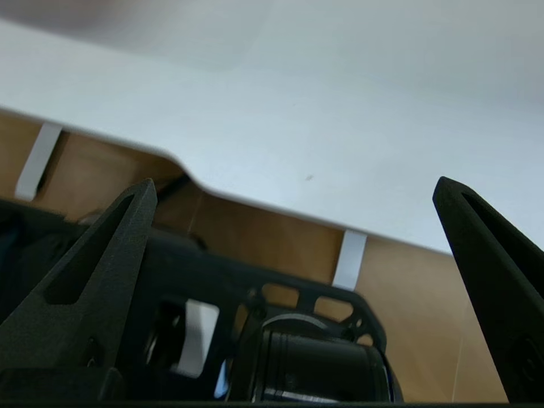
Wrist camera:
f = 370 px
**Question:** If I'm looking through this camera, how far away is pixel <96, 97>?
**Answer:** Roughly 39.6 centimeters.

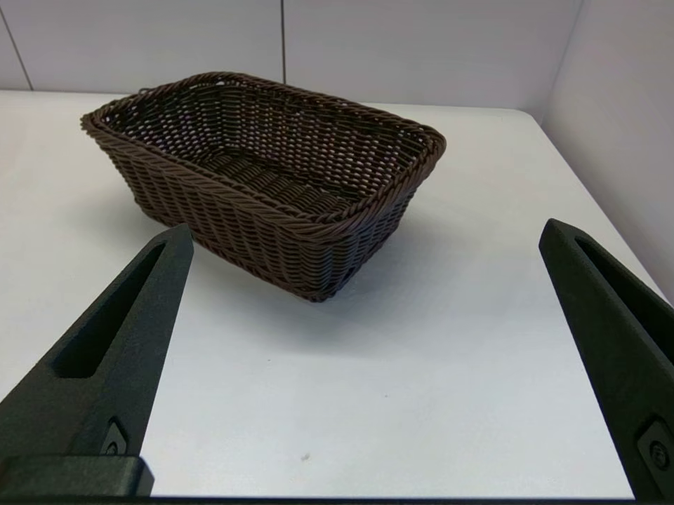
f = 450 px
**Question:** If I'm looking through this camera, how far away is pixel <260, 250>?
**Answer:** Roughly 36.4 centimeters.

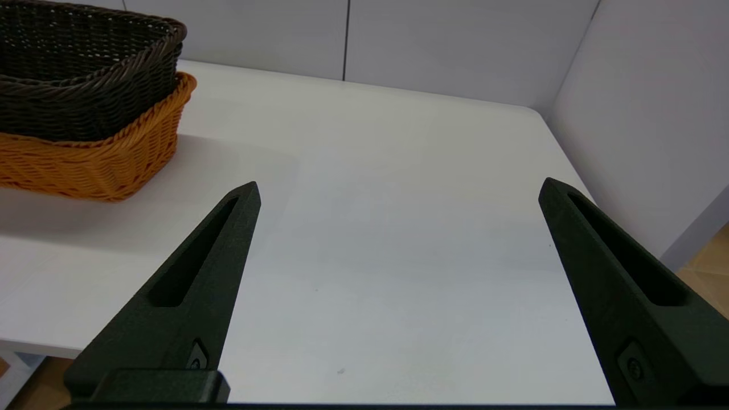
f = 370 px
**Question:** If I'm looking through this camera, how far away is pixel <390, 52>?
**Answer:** Roughly 67.3 centimeters.

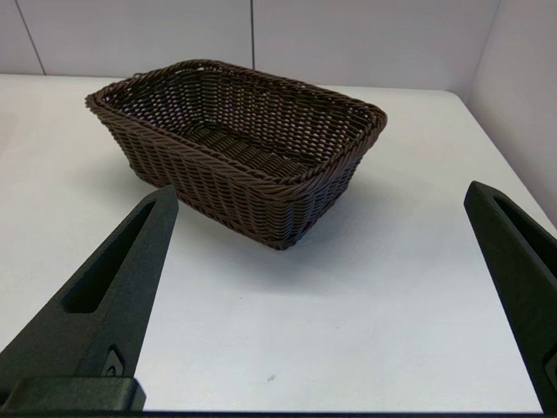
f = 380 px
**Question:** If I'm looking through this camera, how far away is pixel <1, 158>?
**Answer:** Roughly 52.8 centimeters.

